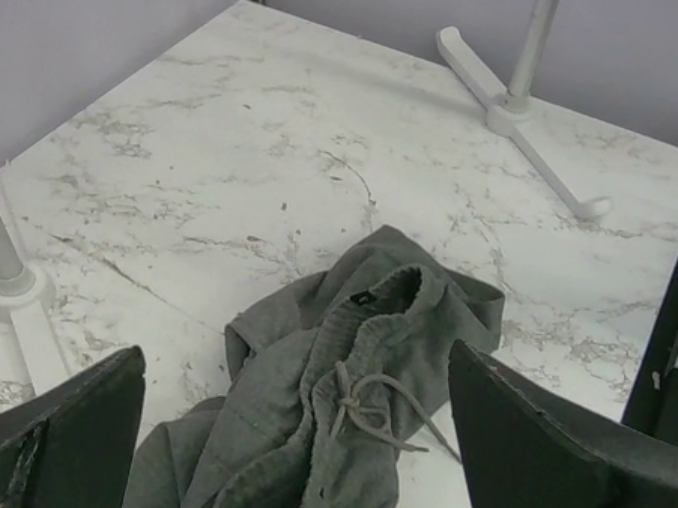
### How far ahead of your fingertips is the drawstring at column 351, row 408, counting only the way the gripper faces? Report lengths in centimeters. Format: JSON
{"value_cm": 13.5}

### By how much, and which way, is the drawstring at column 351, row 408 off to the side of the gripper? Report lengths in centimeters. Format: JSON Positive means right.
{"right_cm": 3.9}

